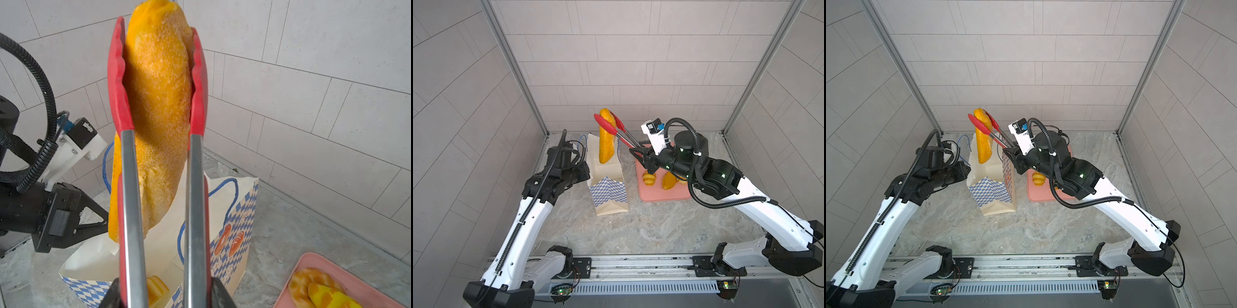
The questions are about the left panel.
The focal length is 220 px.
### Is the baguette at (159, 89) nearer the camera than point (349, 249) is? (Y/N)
Y

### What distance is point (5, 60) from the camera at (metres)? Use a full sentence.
Looking through the camera, point (5, 60) is about 0.426 metres away.

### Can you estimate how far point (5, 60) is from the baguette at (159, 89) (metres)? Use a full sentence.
The actual distance between the baguette at (159, 89) and point (5, 60) is close to 0.547 metres.

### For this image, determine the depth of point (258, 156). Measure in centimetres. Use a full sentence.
The depth of point (258, 156) is 74.6 centimetres.

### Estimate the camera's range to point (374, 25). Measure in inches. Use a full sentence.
From the lens, point (374, 25) is about 17.9 inches away.

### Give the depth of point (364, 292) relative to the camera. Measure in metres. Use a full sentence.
In camera coordinates, point (364, 292) has a depth of 0.514 metres.

